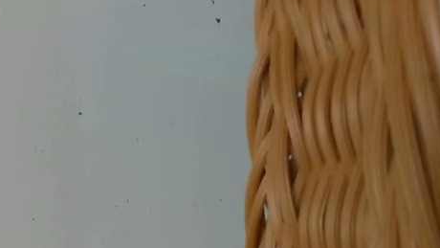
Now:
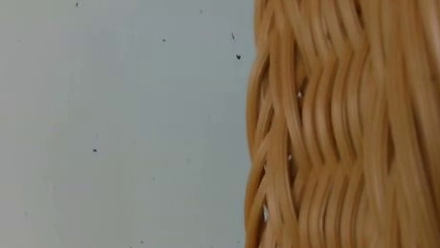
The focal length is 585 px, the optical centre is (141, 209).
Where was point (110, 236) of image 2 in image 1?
[97, 195]
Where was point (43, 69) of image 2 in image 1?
[28, 35]
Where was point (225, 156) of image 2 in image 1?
[207, 118]
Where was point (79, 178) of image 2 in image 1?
[66, 141]
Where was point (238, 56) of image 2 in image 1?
[218, 20]
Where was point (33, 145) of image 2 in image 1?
[19, 109]
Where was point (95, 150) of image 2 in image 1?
[80, 114]
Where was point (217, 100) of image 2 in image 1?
[199, 63]
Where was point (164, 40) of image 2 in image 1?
[145, 6]
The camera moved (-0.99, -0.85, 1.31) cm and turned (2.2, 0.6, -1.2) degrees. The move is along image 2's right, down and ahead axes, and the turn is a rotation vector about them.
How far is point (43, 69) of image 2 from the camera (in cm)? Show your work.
Match in image 1: (28, 35)
Lens distortion: small
With the camera's turn undone = (28, 35) rotated by (-2.2, -0.6, 1.2) degrees = (26, 56)
Disparity in x = 26 - 43 = -17 px
Pixels from centre = 26 - 141 = -115 px
Depth = (focal length × move right - pixels from centre × move ahead) / disparity = (585 × (-0.99) - (-115) × 1.31) / (-17) = (-579.15 - (-150.65)) / (-17) = -428.5 / (-17) = 25.2 cm
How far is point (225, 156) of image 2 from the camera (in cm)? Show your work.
Match in image 1: (207, 118)
Lens distortion: small
With the camera's turn undone = (207, 118) rotated by (-2.2, -0.6, 1.2) degrees = (202, 142)
Disparity in x = 202 - 225 = -23 px
Pixels from centre = 202 - 141 = 61 px
Depth = (focal length × move right - pixels from centre × move ahead) / disparity = (585 × (-0.99) - 61 × 1.31) / (-23) = (-579.15 - 79.91) / (-23) = -659.06 / (-23) = 28.7 cm
